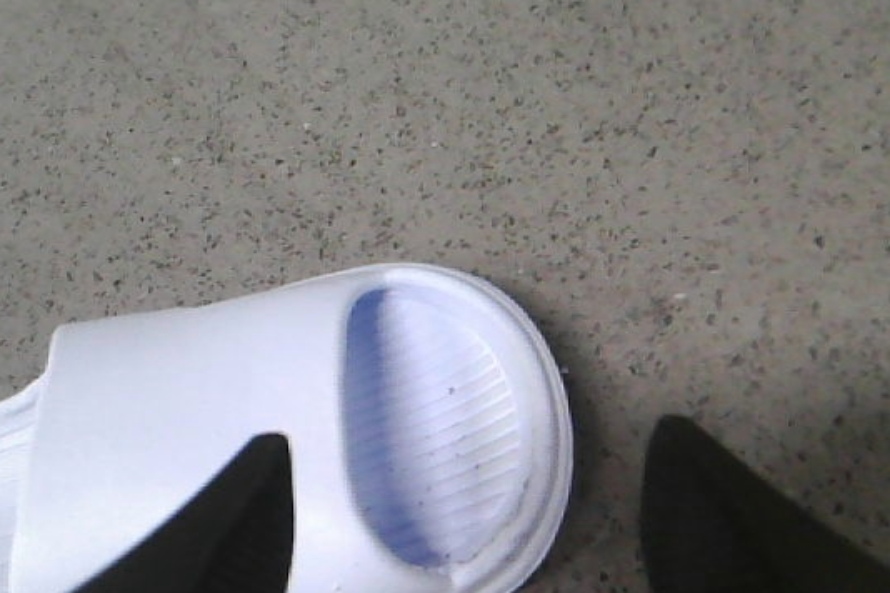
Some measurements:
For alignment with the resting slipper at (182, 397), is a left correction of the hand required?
yes
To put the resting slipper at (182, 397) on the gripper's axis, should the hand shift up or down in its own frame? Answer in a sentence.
In the tool frame, the vertical direction toward the resting slipper at (182, 397) is down.
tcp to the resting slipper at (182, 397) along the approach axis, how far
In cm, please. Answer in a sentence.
The forward distance from the fingertips along the tool axis to the resting slipper at (182, 397) is 7.6 cm.
